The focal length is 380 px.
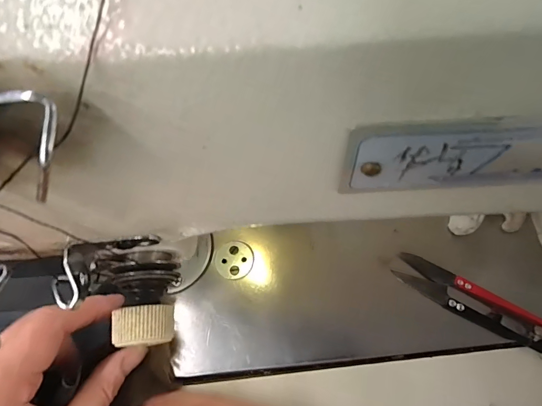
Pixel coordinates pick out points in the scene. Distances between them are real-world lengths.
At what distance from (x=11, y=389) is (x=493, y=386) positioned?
260mm

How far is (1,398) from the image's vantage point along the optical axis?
0.170m

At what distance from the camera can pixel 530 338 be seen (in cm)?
22.8

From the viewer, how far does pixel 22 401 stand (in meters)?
0.175

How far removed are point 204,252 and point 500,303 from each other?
0.657 feet

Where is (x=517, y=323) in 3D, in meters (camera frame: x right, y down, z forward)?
(0.159, 0.078, 0.237)

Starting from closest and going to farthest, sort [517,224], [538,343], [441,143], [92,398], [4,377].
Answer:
1. [441,143]
2. [4,377]
3. [92,398]
4. [538,343]
5. [517,224]

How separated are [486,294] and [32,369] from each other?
261 millimetres

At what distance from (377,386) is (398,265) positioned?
0.256ft

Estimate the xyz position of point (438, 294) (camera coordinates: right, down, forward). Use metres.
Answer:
(0.110, 0.060, 0.244)

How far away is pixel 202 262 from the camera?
0.265 m

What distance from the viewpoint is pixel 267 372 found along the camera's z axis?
24.0 centimetres

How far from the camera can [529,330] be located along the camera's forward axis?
23.2cm

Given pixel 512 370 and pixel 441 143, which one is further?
pixel 512 370

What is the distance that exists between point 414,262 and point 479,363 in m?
0.072

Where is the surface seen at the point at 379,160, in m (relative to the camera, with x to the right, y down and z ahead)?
(0.021, -0.008, 0.074)

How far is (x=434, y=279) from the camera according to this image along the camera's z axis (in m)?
0.245

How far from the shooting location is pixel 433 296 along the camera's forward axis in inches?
9.66

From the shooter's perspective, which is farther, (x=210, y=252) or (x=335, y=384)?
(x=210, y=252)

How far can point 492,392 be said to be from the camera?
8.93 inches

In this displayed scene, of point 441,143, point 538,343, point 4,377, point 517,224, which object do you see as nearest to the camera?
point 441,143

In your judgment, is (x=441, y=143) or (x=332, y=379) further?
(x=332, y=379)
